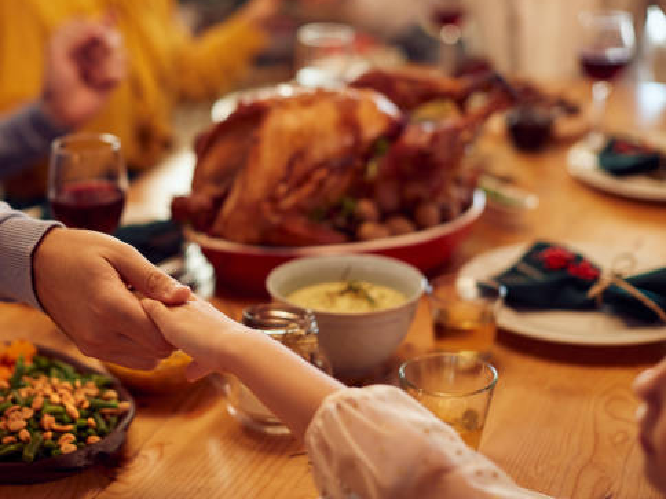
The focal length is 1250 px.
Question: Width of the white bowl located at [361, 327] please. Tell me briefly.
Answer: My estimate is 0.15 metres.

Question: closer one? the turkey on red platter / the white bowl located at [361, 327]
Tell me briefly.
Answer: The white bowl is in front.

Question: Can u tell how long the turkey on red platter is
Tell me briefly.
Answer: 0.42 metres, roughly.

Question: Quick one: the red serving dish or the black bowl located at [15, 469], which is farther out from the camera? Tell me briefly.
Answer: The red serving dish, it's more distant.

